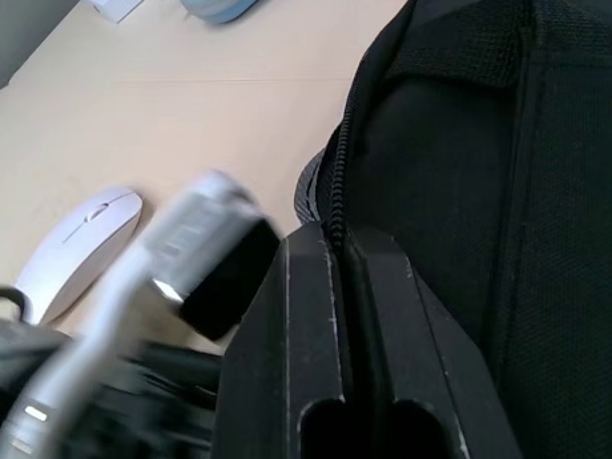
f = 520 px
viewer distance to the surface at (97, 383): 5 in
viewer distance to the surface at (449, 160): 5 in
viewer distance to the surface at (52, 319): 13 in
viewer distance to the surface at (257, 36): 16 in
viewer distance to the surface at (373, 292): 3 in
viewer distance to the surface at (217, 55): 16 in
